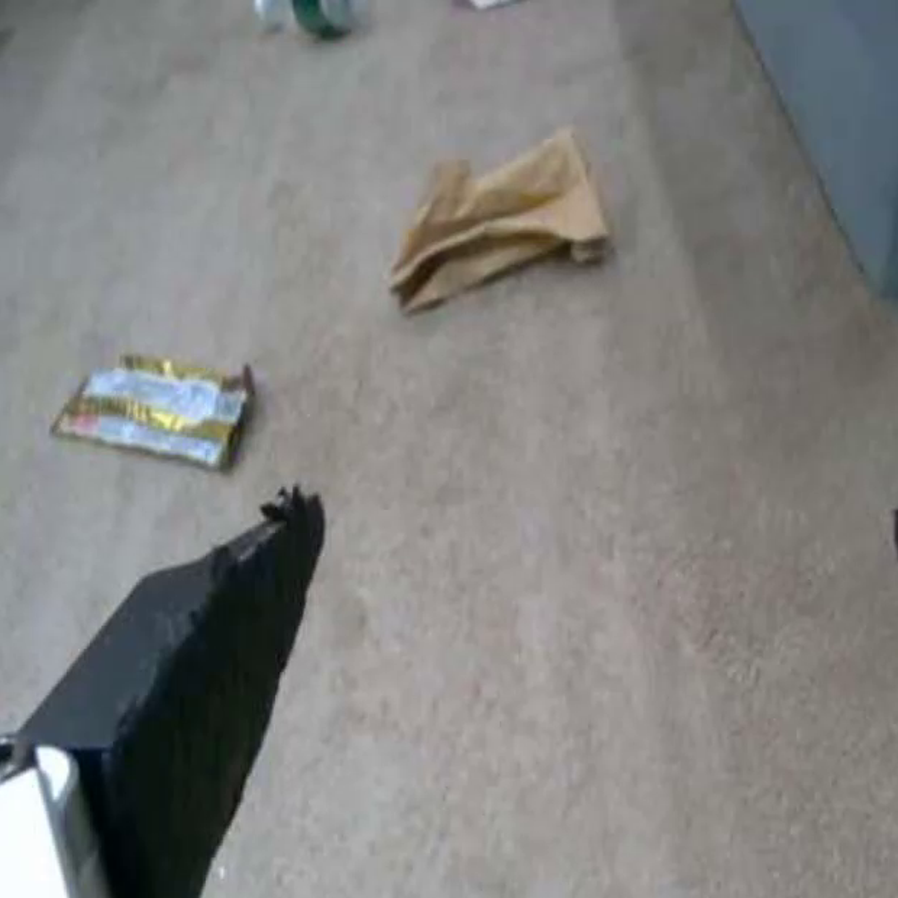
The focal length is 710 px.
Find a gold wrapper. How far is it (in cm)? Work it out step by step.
Pixel: (155, 410)
Opposite edges: (143, 453), (164, 359)
Size in the image = √((164 − 143)² + (453 − 359)²) = 96 px
True size ≈ 7.7 cm
Distance = focal length × true size ÷ size in the image = 710 × 7.7 ÷ 96 = 56.9 cm
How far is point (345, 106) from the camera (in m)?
0.815
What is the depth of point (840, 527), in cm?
42.4
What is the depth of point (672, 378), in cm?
50.8
